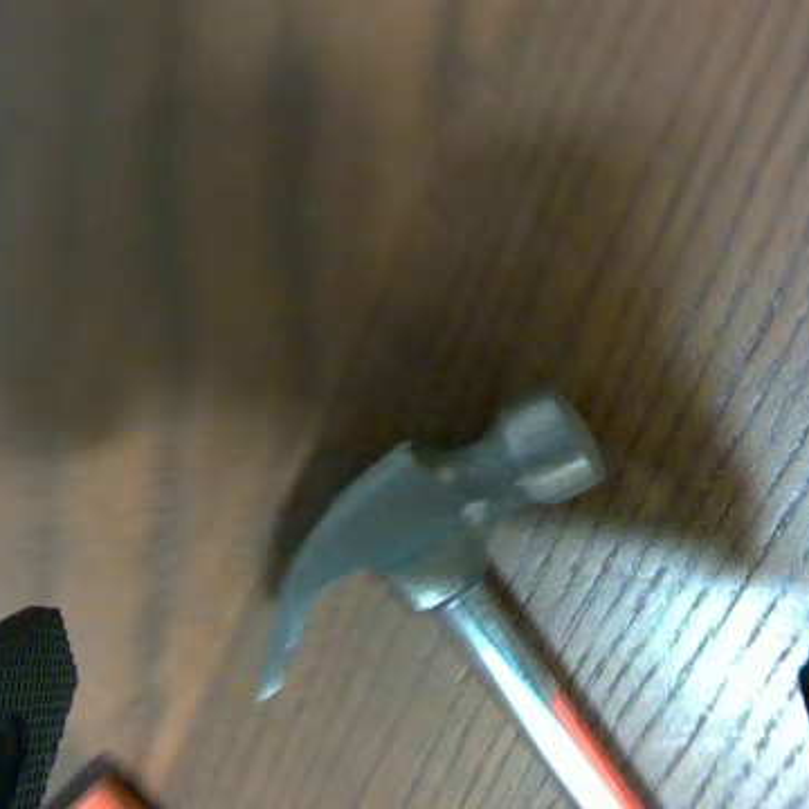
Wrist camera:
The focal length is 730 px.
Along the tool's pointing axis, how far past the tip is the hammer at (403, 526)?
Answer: around 0.023 m
